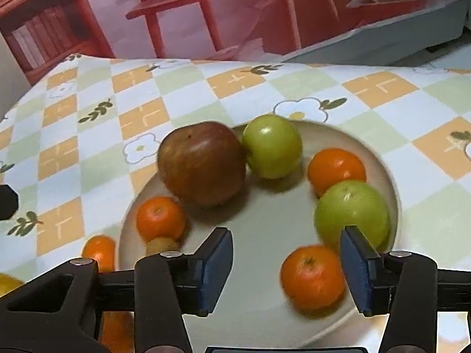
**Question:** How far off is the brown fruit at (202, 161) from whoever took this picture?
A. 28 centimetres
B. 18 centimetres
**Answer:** A

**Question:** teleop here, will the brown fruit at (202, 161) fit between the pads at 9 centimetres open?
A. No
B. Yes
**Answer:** B

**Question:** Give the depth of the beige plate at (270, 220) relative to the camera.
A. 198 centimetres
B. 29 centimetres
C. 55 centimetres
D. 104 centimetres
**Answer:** B

